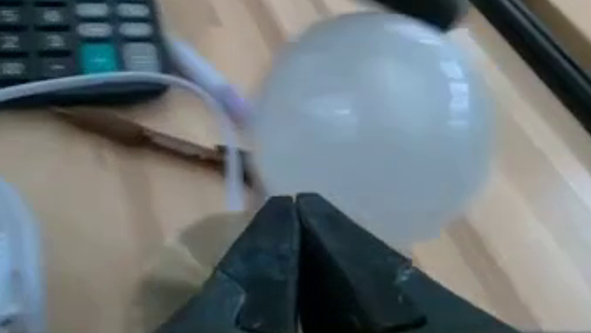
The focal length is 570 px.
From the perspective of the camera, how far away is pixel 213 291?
6.9 cm

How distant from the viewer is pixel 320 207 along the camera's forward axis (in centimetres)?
9.9

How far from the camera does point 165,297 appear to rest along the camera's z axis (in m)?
0.234

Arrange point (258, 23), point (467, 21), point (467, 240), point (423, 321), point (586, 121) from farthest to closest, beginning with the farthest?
1. point (467, 21)
2. point (586, 121)
3. point (258, 23)
4. point (467, 240)
5. point (423, 321)

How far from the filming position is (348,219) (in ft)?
0.308

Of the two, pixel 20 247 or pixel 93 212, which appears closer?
pixel 20 247

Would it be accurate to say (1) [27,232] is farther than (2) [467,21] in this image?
No

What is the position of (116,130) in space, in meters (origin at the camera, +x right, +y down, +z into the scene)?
(-0.089, -0.018, 0.276)

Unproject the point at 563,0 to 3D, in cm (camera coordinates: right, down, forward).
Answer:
(23.5, -14.6, 51.6)

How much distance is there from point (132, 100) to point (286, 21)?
0.453 feet

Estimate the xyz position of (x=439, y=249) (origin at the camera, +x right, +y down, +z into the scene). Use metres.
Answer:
(0.071, 0.041, 0.295)

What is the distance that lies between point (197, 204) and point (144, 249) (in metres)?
0.035

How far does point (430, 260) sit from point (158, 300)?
0.441 feet

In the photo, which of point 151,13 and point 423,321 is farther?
point 151,13

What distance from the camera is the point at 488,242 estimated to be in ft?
1.014

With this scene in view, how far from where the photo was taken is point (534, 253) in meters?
0.314

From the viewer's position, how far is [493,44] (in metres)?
0.442

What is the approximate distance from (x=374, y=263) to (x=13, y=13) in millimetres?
271

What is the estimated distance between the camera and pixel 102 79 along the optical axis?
10.98 inches

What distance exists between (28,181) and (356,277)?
215 millimetres

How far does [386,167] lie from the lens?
137mm

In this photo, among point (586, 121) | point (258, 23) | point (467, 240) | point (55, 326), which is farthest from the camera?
point (586, 121)
